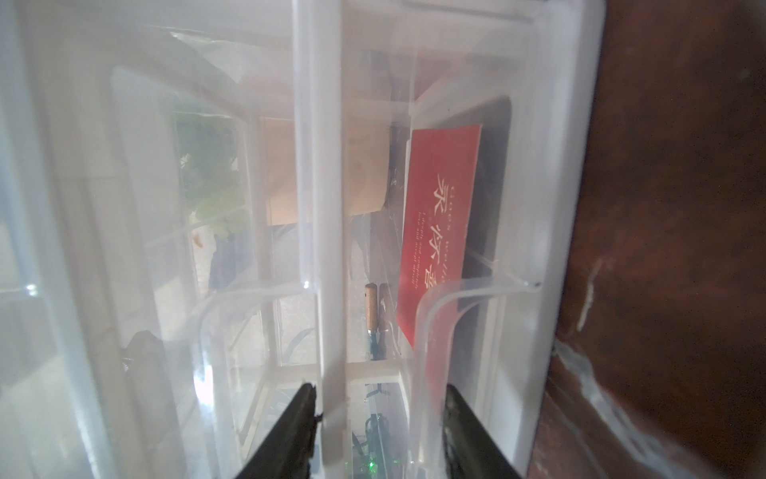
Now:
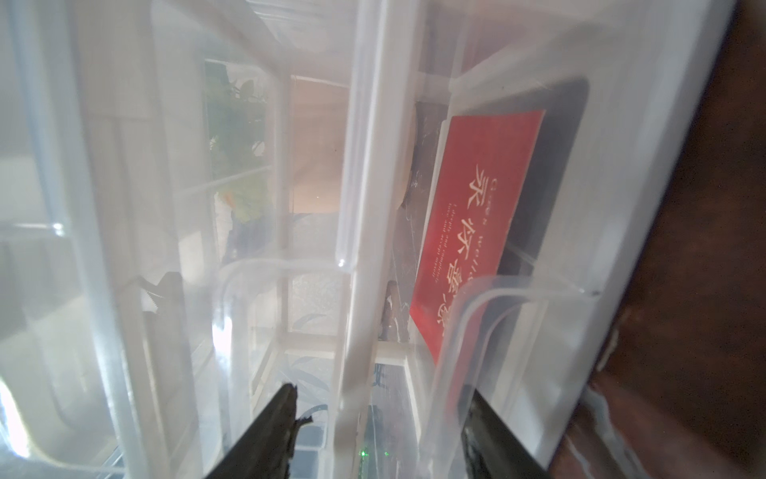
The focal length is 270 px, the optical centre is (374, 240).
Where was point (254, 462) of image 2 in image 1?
on the gripper
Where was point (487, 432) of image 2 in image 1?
on the gripper
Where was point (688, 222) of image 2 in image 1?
moved
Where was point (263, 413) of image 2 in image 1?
on the gripper
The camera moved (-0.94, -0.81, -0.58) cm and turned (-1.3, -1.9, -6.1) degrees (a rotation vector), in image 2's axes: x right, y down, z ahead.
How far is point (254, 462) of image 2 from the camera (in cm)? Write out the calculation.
Match in image 1: it moves with the camera, so can't triangulate
Estimated depth ≈ 6.4 cm
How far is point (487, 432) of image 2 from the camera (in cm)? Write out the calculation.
Match in image 1: it moves with the camera, so can't triangulate
Estimated depth ≈ 7.1 cm
